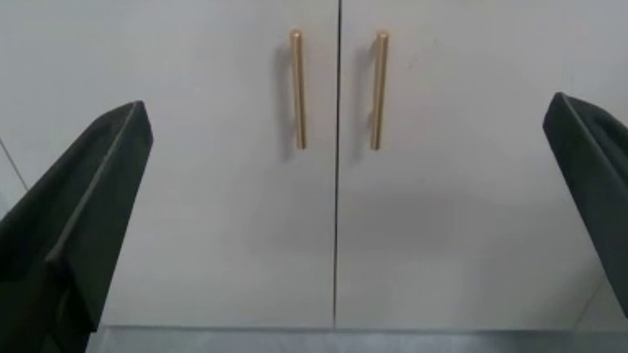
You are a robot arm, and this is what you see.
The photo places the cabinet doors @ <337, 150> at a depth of 23.5 inches.
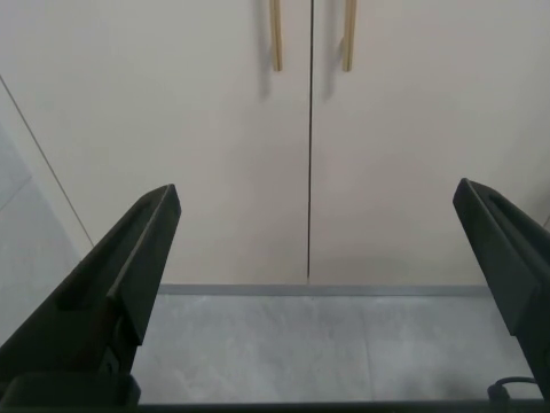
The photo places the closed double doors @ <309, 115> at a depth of 18.9 inches.
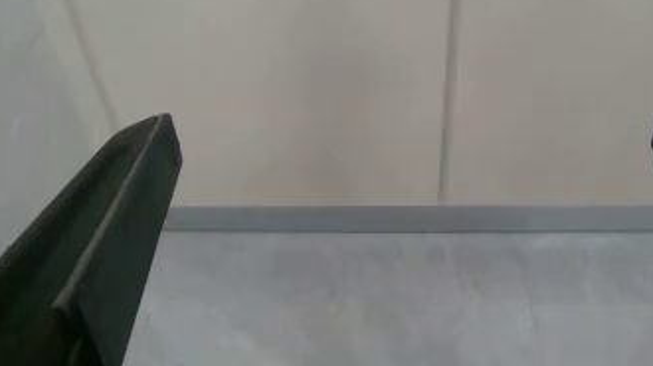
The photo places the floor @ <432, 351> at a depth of 32.1 inches.
